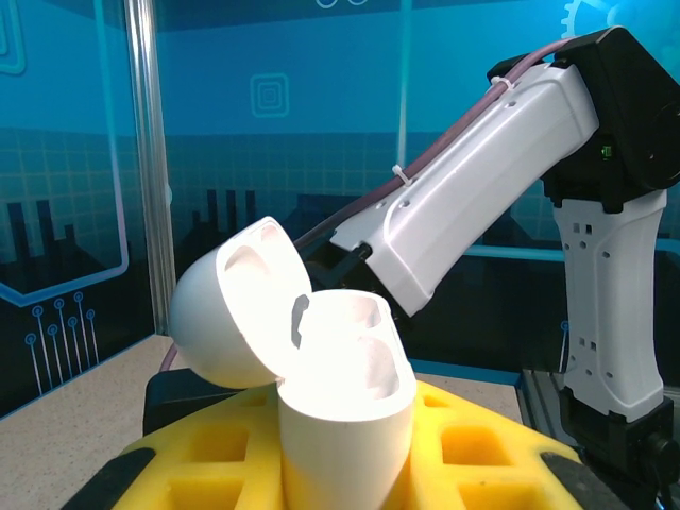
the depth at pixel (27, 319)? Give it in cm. 63.0 centimeters
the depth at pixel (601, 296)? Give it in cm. 32.8 centimeters
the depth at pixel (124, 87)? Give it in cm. 77.5 centimeters
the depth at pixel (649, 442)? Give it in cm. 35.2 centimeters
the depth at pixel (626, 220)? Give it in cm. 29.4 centimeters
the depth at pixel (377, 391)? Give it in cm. 6.0 centimeters
